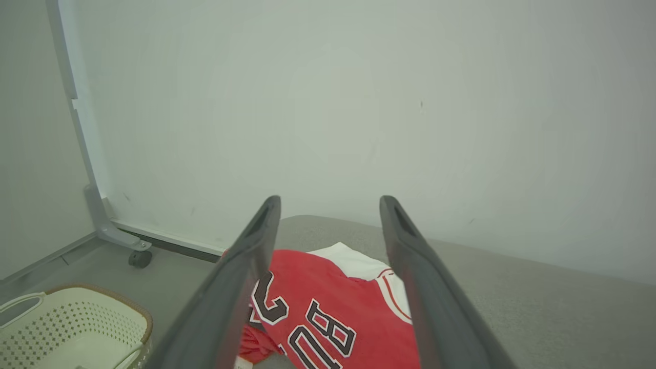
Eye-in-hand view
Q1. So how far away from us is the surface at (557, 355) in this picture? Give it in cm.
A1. roughly 26.1 centimetres

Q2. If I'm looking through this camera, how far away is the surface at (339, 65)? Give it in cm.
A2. roughly 49.0 centimetres

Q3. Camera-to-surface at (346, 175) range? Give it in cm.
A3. roughly 57.1 centimetres

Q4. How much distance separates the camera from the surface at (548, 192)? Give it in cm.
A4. roughly 50.0 centimetres

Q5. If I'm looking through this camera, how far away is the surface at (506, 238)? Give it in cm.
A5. roughly 54.9 centimetres

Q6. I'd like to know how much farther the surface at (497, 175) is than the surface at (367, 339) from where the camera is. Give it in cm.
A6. roughly 26.8 centimetres

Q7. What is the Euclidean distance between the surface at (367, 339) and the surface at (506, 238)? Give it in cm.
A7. roughly 47.6 centimetres

